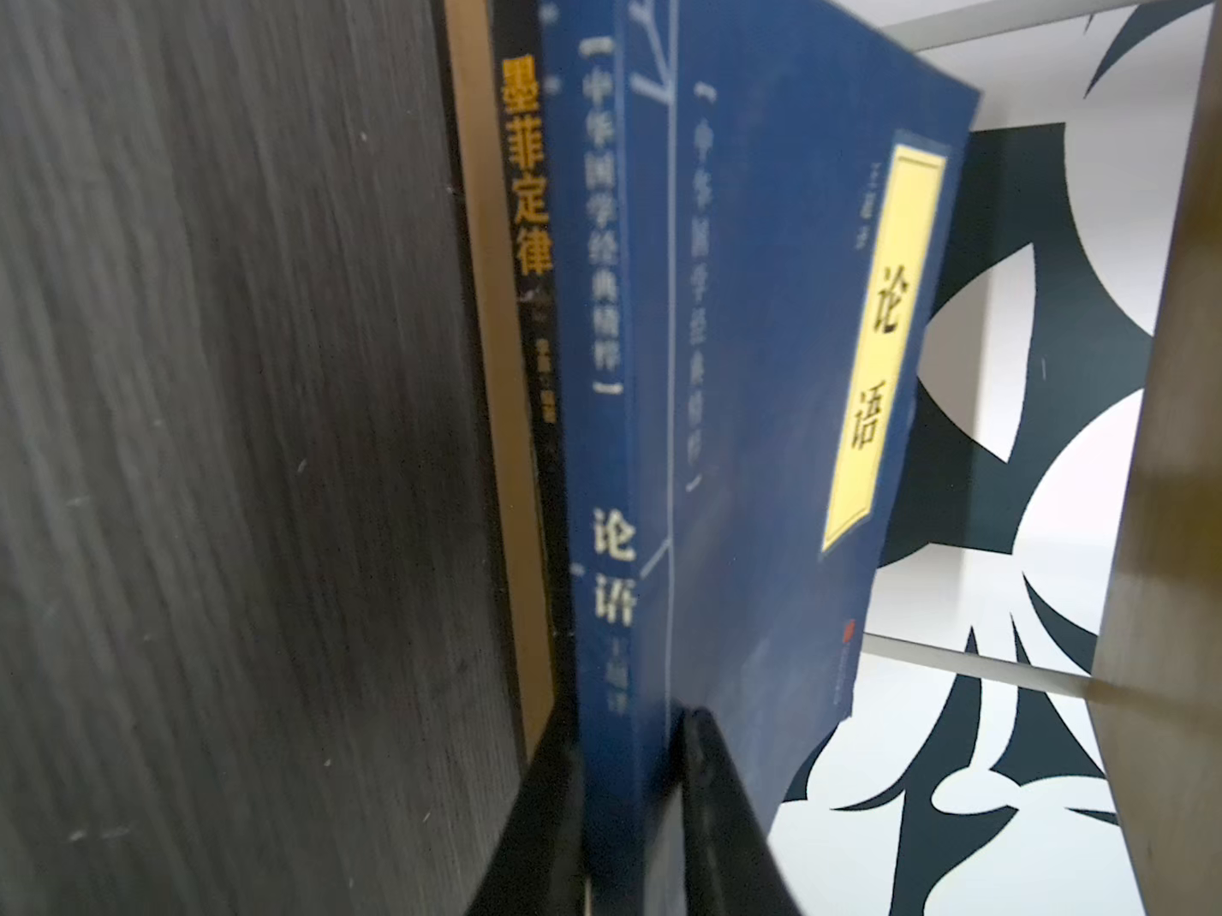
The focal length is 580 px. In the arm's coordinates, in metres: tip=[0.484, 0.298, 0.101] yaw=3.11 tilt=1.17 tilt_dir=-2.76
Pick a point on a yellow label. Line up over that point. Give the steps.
Yellow label: at (885, 348)
Where the gripper would land: (313, 638)
Gap right in the image ≈ 0.078 m
Gap up in the image ≈ 0.059 m
Image right, in the arm's axes = (cos(yaw), sin(yaw)) = (cos(3.11), sin(3.11)) = (-1.000, 0.032)
Image up, in the arm's axes = (-sin(yaw), cos(yaw)) = (-0.032, -1.000)
Move = gap right × image right + gap up × image up = 0.078 × (-1.000, 0.032) + 0.059 × (-0.032, -1.000) = (-0.080, -0.057) m
New position = tip + move = (0.484, 0.298) + (-0.080, -0.057) = (0.404, 0.241) m
Distance to move = √((-0.080)² + (-0.057)²) = 0.098 m
Lined up before the move (within 0.02 m)? 0.098 ≥ 0.02, so no
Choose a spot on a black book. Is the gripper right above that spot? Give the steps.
Black book: at (523, 199)
Where the gripper would land: (313, 638)
Gap right in the image ≈ 0.015 m
Gap up in the image ≈ 0.087 m
Image right, in the arm's axes = (cos(yaw), sin(yaw)) = (cos(3.11), sin(3.11)) = (-1.000, 0.032)
Image up, in the arm's axes = (-sin(yaw), cos(yaw)) = (-0.032, -1.000)
Move = gap right × image right + gap up × image up = 0.015 × (-1.000, 0.032) + 0.087 × (-0.032, -1.000) = (-0.018, -0.087) m
New position = tip + move = (0.484, 0.298) + (-0.018, -0.087) = (0.466, 0.211) m
Distance to move = √((-0.018)² + (-0.087)²) = 0.089 m
Lined up (within 0.02 m)? 0.089 ≥ 0.02, so no
